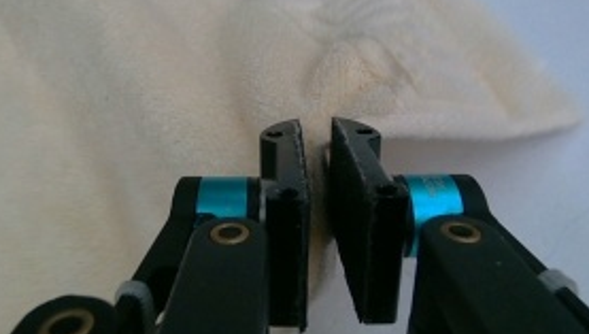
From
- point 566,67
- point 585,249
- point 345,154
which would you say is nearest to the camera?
point 345,154

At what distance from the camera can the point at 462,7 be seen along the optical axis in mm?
173

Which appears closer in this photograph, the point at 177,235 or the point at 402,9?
the point at 177,235

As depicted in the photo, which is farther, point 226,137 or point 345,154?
point 226,137

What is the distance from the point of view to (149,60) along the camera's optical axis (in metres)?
0.180

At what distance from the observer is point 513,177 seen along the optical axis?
0.514ft

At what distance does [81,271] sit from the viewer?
6.16 inches

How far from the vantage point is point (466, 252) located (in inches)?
2.61

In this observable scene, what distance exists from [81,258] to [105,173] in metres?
0.032

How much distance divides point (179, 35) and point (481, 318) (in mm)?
166

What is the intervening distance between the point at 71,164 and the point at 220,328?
146 mm

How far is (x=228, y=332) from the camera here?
5.2cm

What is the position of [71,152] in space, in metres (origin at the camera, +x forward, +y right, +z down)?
(0.177, -0.088, -0.006)

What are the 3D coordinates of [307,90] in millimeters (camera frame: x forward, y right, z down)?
(163, 4, -27)

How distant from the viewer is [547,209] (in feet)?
0.499

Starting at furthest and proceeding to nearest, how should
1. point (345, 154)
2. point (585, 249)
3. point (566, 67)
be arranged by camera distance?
1. point (566, 67)
2. point (585, 249)
3. point (345, 154)

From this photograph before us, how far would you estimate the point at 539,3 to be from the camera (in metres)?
0.186

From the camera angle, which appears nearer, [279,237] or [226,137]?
[279,237]

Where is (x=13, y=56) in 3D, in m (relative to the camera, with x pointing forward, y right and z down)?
(0.201, -0.129, -0.051)

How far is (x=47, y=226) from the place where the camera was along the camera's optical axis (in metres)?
0.165

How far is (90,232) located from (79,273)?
14mm

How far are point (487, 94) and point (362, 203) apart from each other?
0.098 m

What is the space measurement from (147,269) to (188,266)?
1.2cm
